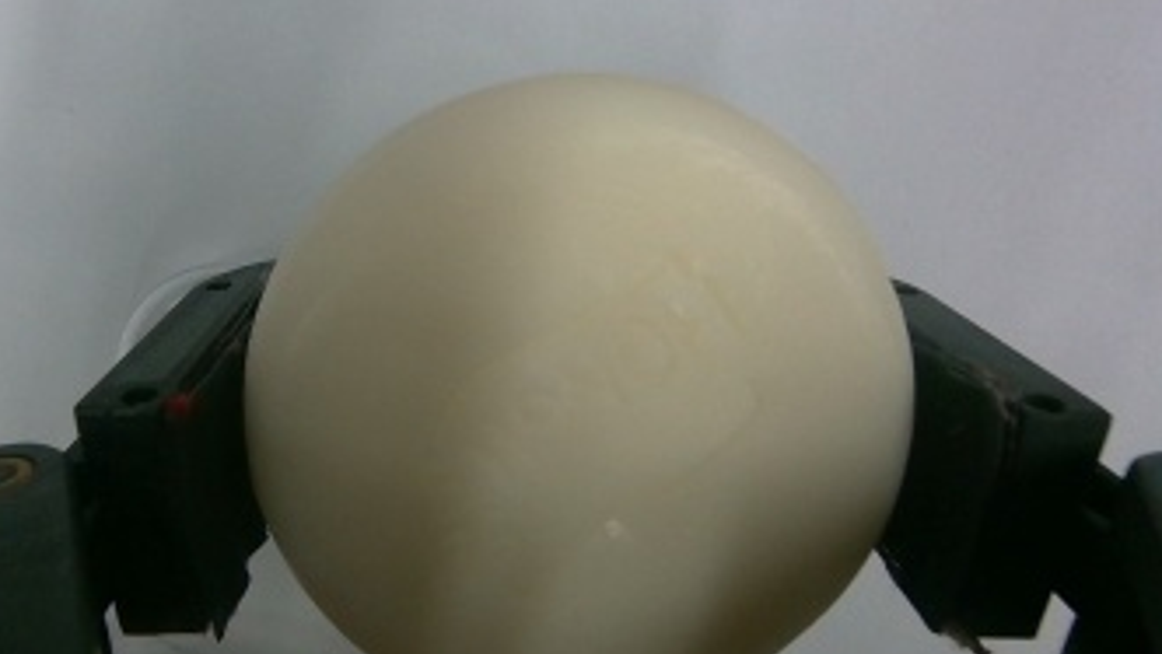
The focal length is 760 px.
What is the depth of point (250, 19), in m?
0.153
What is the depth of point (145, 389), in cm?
7.1
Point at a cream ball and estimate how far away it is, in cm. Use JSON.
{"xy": [579, 368], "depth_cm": 6.7}
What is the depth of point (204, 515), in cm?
7.3
